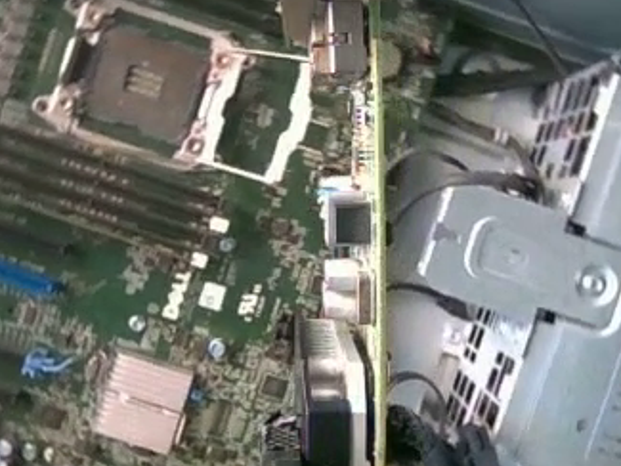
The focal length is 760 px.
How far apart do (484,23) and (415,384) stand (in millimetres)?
199

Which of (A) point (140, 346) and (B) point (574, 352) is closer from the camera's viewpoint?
(B) point (574, 352)

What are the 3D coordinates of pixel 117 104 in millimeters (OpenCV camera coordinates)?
(-100, -67, 389)

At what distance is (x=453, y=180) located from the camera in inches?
12.71

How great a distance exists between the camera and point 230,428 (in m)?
0.400

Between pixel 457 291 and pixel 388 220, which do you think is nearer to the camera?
pixel 457 291

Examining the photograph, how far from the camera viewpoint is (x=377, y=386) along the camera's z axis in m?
0.137

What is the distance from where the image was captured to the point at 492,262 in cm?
31.9

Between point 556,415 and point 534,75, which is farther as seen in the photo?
point 534,75

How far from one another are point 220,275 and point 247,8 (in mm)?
140

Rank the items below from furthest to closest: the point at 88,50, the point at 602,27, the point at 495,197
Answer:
the point at 88,50
the point at 602,27
the point at 495,197

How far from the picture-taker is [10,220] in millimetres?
390

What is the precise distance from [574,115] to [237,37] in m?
0.173

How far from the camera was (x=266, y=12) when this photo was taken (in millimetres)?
389

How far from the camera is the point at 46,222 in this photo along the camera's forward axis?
391 mm

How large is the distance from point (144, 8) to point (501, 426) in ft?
0.886

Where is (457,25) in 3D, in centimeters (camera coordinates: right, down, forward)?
(7.9, -11.2, 40.4)

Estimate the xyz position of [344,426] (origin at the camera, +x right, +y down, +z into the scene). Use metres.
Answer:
(0.006, 0.033, 0.130)

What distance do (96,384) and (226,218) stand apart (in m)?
0.111

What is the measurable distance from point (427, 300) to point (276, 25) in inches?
6.59

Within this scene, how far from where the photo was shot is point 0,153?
0.387 m

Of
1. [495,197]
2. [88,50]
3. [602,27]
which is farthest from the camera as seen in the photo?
[88,50]

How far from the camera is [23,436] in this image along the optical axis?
0.395m
